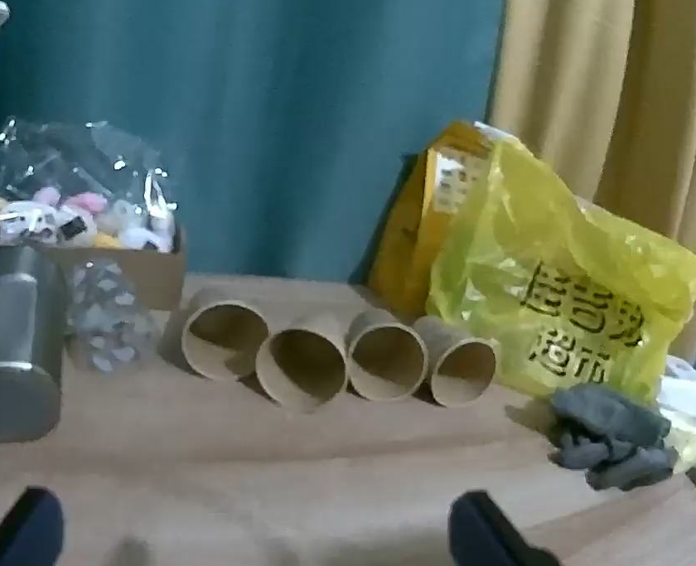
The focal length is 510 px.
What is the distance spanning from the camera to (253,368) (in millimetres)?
407

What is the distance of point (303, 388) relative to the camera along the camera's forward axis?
41.3 cm

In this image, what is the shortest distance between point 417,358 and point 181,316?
8.83 inches

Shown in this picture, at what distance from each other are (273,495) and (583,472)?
11.19 inches

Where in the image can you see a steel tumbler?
[12, 343]

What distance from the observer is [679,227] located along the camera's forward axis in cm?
71.8

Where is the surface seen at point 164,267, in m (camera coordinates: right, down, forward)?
(-0.173, -0.018, 0.463)

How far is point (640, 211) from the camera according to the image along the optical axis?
0.752m

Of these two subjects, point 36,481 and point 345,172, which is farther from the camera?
point 345,172

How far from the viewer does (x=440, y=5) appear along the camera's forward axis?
1.928ft

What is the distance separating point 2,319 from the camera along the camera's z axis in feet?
0.873

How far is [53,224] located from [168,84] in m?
0.225

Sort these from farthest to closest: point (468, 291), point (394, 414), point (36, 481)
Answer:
1. point (468, 291)
2. point (394, 414)
3. point (36, 481)

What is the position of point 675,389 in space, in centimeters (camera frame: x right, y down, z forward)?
(35.9, 9.6, 45.9)

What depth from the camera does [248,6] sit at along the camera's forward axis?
55.5 cm

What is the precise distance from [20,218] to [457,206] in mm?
495

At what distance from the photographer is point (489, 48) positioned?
62.3 cm
